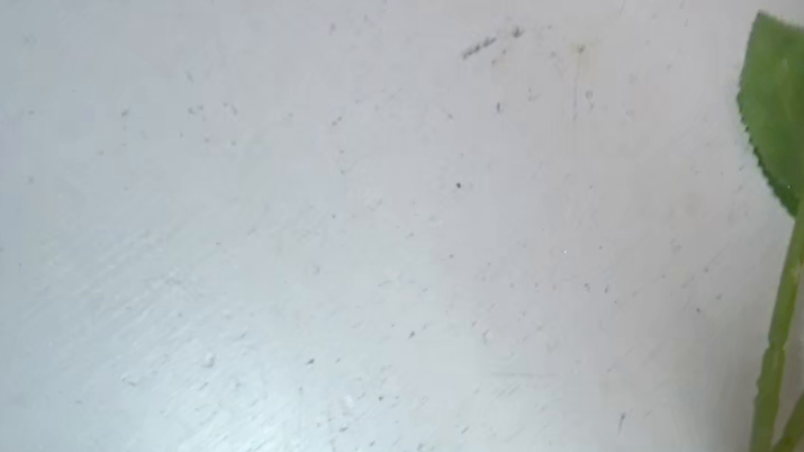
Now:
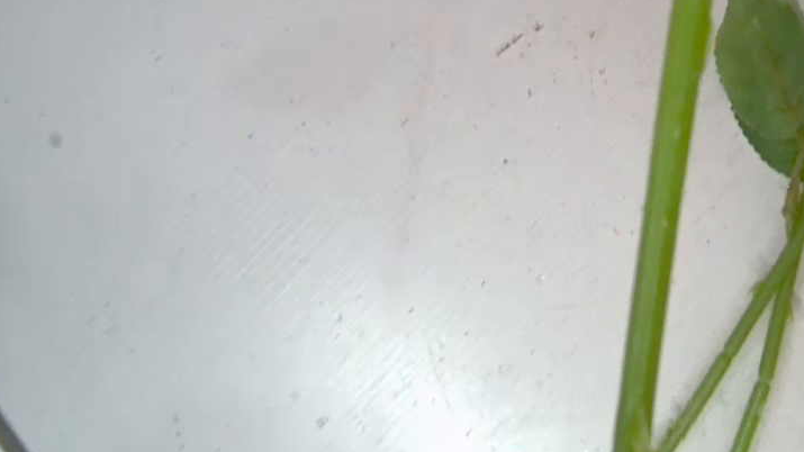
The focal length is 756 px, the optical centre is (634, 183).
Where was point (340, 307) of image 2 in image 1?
[213, 348]
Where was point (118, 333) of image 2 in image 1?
out of view
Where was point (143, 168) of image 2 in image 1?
out of view
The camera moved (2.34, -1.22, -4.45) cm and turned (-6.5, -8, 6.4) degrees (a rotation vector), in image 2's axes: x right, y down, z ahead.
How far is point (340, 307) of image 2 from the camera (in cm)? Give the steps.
Match in image 1: (213, 348)
Lens distortion: small, but non-square pixels can throw off triangulation
Depth by eye ≈ 25.5 cm
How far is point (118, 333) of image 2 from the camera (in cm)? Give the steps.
Match in image 1: out of view, so can't triangulate
Depth by eye ≈ 26.3 cm
